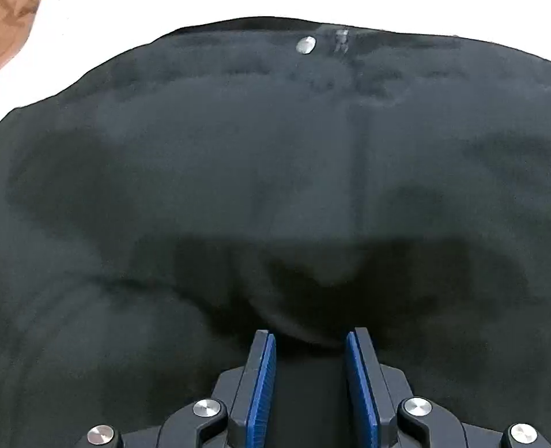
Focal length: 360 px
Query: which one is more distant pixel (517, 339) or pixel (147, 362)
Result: Pixel (147, 362)
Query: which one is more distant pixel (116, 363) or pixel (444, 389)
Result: Pixel (116, 363)
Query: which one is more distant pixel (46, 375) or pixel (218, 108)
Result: Pixel (218, 108)
